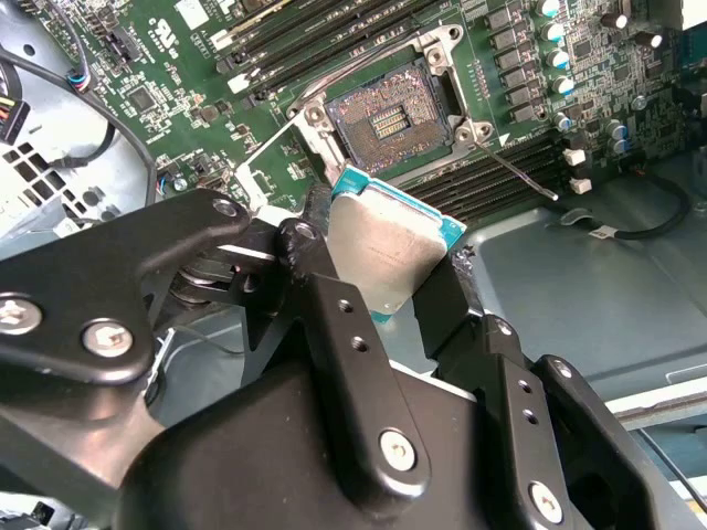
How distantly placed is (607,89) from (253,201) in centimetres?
21.5

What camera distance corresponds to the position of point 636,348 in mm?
189

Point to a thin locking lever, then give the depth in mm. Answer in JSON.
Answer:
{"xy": [524, 178], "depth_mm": 267}

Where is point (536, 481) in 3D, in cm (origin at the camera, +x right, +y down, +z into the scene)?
(3.0, 3.6, 7.1)

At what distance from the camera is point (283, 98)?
24.3 centimetres

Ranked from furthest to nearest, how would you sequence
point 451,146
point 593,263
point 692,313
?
point 451,146 > point 593,263 > point 692,313

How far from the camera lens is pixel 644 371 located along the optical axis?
0.180 metres

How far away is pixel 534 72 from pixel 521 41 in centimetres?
1.8

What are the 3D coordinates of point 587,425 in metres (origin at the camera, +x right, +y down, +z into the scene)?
(0.052, 0.036, 0.096)

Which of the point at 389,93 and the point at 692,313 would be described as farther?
the point at 389,93

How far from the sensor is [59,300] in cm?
6.2

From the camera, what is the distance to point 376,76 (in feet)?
0.764

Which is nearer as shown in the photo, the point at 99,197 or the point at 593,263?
the point at 593,263

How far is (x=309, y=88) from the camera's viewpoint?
0.777 feet

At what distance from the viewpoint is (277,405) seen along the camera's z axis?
0.225 feet

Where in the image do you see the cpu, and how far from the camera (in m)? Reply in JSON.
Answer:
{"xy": [387, 250], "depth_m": 0.143}

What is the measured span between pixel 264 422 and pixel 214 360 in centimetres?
27.2

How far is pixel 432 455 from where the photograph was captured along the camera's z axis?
0.074 meters

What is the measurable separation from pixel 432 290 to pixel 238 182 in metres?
0.173
